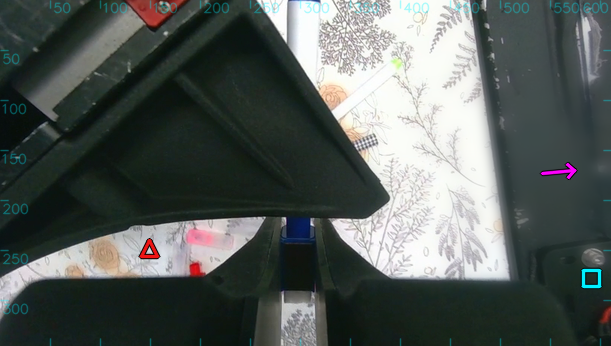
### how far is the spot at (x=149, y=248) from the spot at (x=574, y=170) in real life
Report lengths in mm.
approx. 357 mm

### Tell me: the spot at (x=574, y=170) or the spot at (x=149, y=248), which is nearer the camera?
the spot at (x=574, y=170)

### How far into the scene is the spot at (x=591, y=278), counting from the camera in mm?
approx. 243 mm

